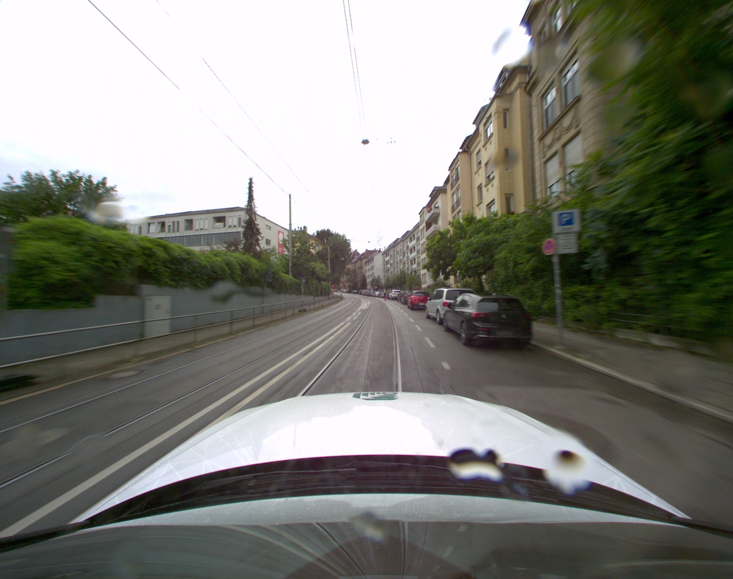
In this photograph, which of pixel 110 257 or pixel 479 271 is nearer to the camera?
pixel 110 257

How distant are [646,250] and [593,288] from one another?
8.00 ft

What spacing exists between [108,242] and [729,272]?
15.1 metres

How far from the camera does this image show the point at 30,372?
4.96 metres

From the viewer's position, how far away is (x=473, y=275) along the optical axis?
2402 cm

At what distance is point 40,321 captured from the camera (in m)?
6.83

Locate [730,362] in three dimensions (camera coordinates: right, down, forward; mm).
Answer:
(6595, 1347, 5045)

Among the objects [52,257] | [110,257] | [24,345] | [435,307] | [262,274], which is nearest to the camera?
[24,345]

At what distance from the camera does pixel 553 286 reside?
1021cm

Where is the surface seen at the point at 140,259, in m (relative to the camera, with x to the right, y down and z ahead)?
(-7.98, -0.96, 9.48)

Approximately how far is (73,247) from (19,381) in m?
4.88

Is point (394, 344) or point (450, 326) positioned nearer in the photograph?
point (394, 344)

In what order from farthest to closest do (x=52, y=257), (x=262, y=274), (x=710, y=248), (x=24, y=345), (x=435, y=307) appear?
(x=262, y=274) > (x=435, y=307) > (x=52, y=257) > (x=24, y=345) > (x=710, y=248)

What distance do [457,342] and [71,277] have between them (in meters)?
10.9

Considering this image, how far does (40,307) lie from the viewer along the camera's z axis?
271 inches

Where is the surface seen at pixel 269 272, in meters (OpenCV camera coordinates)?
(-6.96, -1.00, 18.78)

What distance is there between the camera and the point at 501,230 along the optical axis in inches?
613

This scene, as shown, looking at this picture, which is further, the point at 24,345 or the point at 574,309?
the point at 574,309

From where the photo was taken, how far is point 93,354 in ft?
23.5

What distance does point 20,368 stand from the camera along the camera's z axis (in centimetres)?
603

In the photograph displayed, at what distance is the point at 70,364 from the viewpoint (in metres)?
5.77

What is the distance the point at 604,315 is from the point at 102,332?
50.0 feet

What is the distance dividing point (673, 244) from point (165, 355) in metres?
12.5
